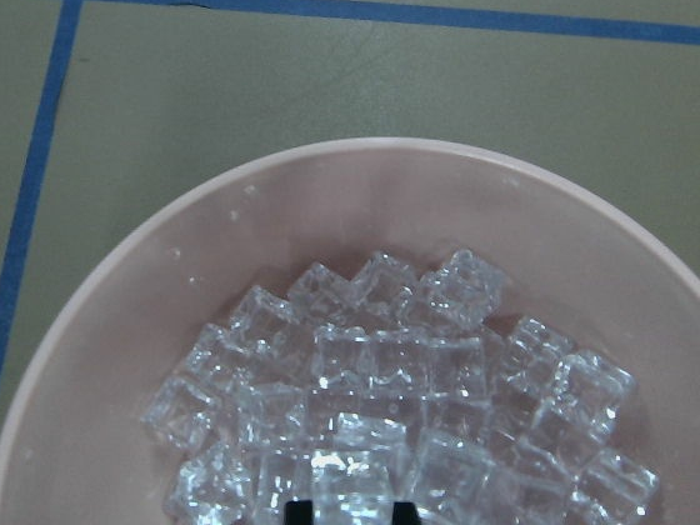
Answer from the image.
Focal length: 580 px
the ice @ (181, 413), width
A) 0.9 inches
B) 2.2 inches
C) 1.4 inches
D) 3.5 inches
A) 0.9 inches
